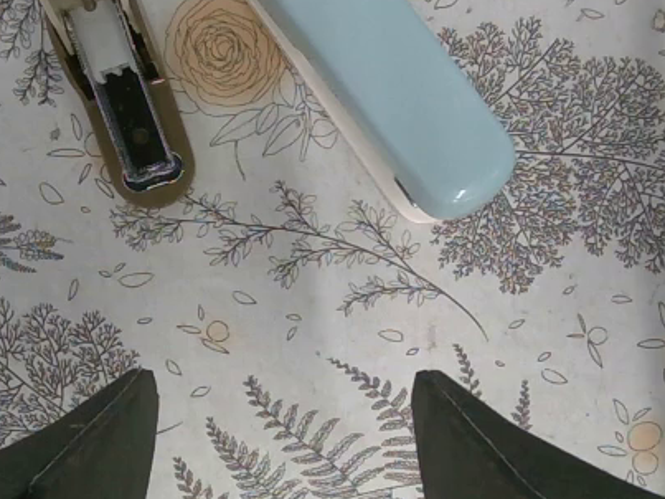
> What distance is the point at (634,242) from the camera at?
9.8 in
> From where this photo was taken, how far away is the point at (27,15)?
8.8 in
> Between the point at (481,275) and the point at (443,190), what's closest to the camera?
The point at (443,190)
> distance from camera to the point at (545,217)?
9.7 in
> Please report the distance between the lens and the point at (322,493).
9.6 in
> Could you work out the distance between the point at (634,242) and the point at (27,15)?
8.5 in
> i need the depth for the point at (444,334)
9.6 in
